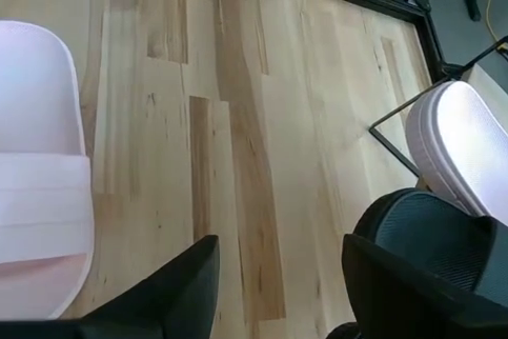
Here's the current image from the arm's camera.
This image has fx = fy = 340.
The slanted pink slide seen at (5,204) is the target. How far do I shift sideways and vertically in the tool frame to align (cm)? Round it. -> Left 17 cm; down 3 cm
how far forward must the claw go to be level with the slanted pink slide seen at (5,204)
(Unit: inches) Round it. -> 4 in
